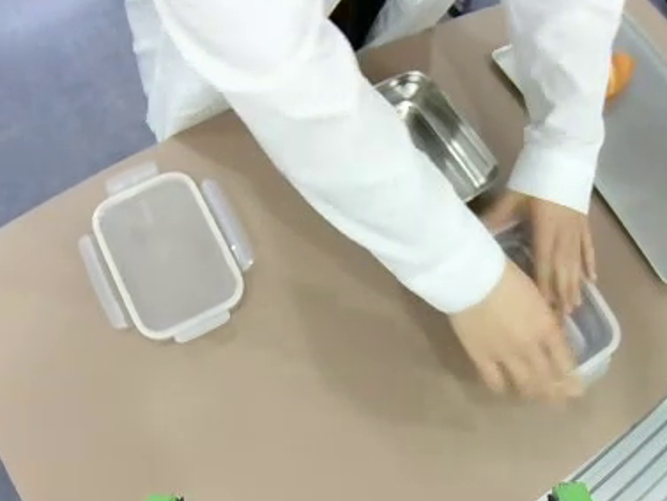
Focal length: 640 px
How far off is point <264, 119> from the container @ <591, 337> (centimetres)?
It's about 46.0 cm.
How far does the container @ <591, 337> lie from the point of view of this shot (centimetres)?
Estimated at 71.3 cm.
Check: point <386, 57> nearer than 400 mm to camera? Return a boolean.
false
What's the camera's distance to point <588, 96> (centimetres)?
Around 64.0 cm.
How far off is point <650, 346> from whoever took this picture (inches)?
29.2 in from the camera.
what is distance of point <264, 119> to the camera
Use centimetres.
Around 51.6 cm.
